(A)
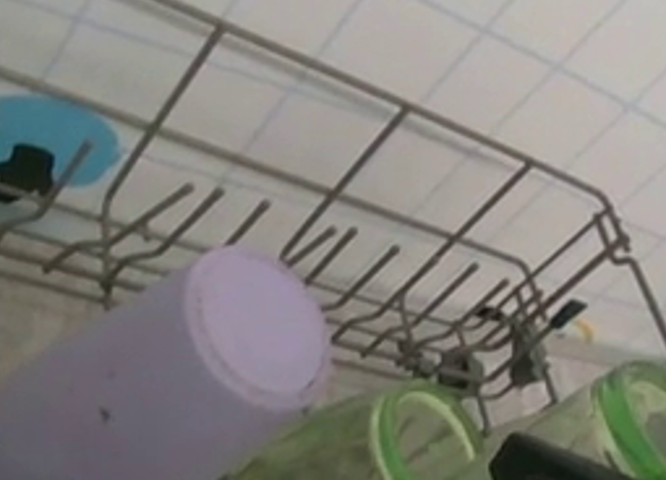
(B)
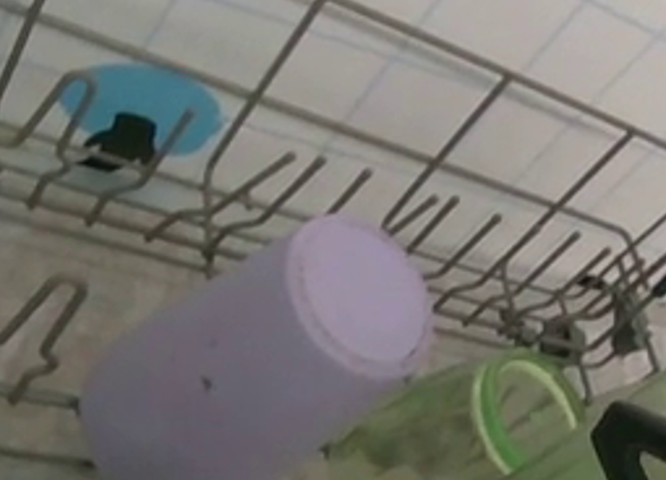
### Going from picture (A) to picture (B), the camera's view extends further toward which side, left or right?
Left

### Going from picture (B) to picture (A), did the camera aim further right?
Yes

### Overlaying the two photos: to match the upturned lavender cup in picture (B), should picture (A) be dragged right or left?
Right

